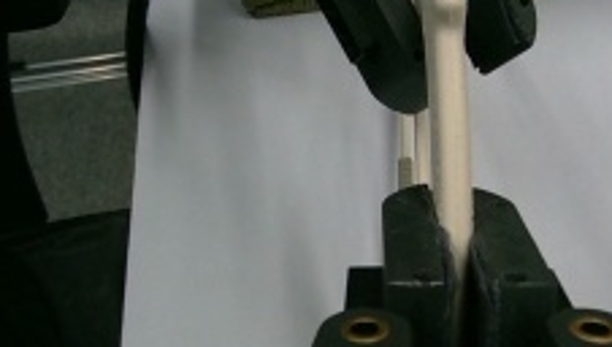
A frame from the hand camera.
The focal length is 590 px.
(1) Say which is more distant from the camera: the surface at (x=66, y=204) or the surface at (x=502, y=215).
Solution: The surface at (x=66, y=204)
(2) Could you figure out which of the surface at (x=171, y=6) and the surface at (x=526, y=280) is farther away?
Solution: The surface at (x=171, y=6)
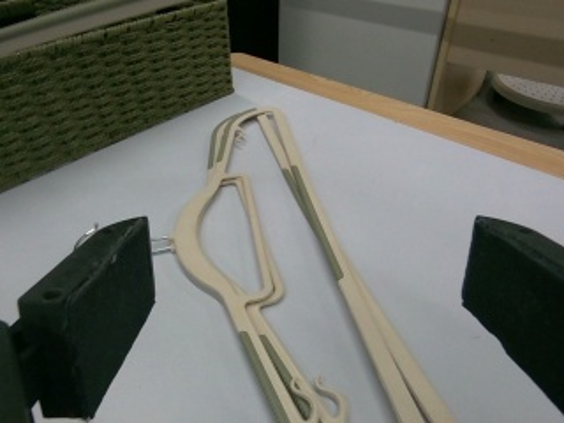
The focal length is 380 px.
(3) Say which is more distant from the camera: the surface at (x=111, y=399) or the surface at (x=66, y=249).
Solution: The surface at (x=66, y=249)
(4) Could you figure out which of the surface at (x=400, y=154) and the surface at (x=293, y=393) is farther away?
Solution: The surface at (x=400, y=154)
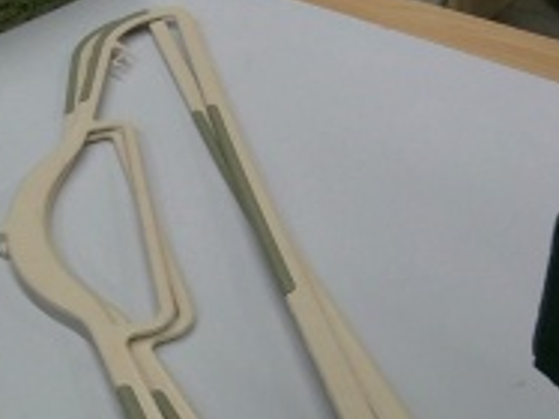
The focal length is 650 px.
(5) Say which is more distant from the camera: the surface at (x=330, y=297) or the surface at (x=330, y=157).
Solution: The surface at (x=330, y=157)
